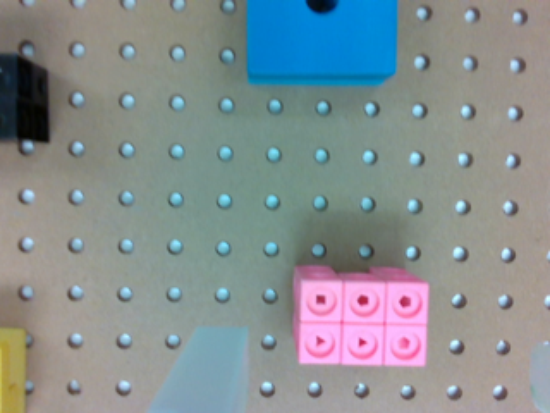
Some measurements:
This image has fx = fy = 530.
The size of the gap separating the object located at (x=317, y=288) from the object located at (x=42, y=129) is 14.0 centimeters.
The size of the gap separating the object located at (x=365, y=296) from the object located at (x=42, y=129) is 15.9 centimeters.
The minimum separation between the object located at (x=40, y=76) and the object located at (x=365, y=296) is 16.6 centimeters.
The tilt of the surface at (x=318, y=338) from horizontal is 7 degrees.
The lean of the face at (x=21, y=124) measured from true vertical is 2 degrees.
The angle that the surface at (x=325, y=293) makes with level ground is 16 degrees.
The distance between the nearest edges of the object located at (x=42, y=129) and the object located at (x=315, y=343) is 15.1 centimeters.
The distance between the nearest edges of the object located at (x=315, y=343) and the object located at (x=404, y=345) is 2.0 centimeters.
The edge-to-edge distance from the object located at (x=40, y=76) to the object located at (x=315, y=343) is 16.1 centimeters.
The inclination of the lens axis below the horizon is 86 degrees.
